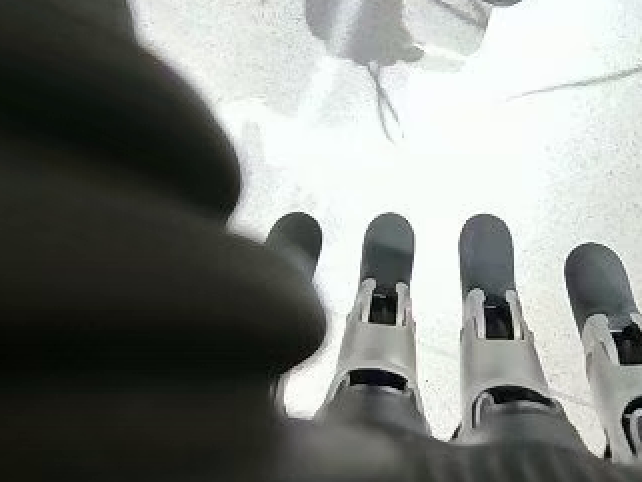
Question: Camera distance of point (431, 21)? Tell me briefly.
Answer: 488 millimetres.

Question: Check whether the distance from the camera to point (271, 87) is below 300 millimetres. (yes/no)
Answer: no

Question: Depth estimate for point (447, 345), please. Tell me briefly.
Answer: Approximately 549 millimetres.

